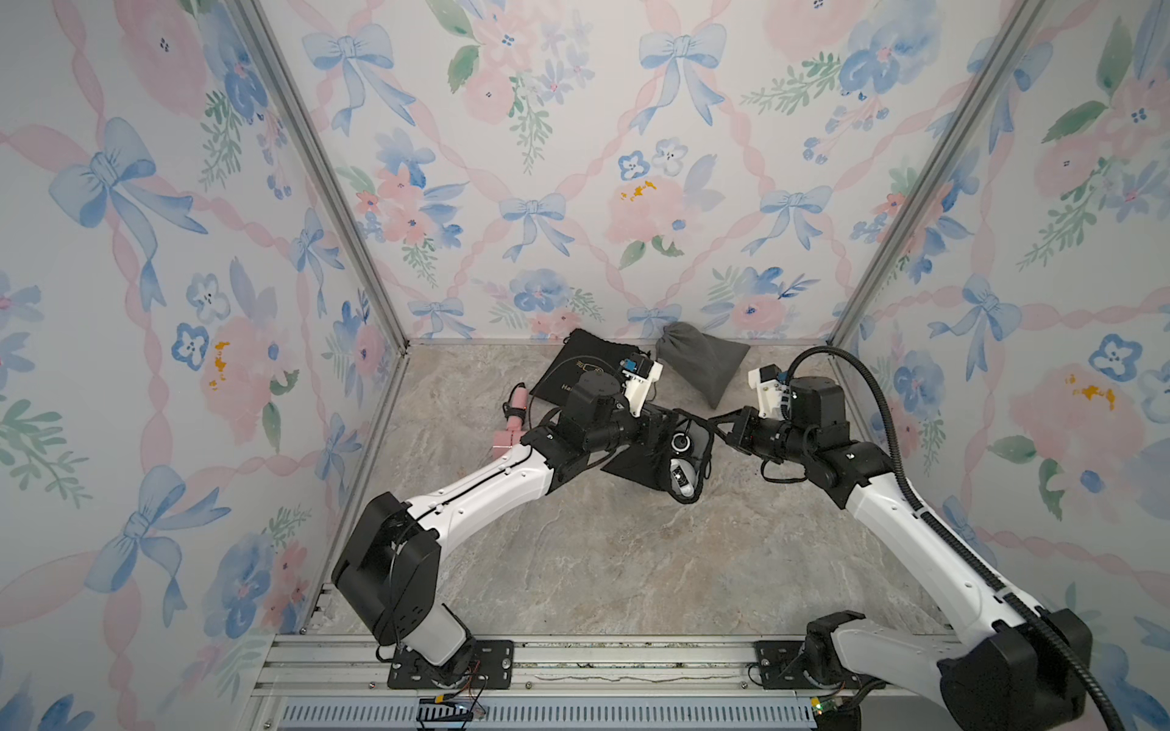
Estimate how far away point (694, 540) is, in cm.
89.6
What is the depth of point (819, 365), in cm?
118.6
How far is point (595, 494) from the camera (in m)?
0.95
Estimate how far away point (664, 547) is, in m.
0.89
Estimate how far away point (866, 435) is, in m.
1.09
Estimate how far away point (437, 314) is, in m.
1.20
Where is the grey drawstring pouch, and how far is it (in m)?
(680, 345), 1.127 m
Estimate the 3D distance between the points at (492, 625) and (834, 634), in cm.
54.5
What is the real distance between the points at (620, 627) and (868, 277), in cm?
95.7
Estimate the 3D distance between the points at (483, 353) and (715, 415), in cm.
67.8
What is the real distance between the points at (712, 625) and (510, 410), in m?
0.59
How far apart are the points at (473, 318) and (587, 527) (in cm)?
63.3
